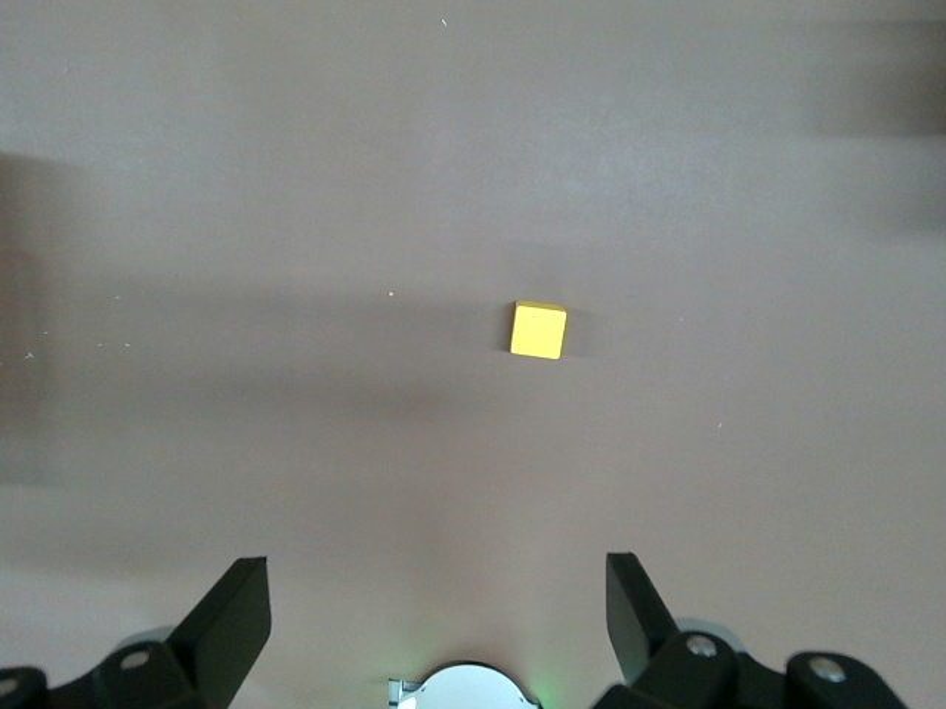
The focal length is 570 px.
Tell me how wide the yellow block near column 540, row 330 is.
5.4 centimetres
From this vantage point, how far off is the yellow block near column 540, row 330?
57.3 centimetres
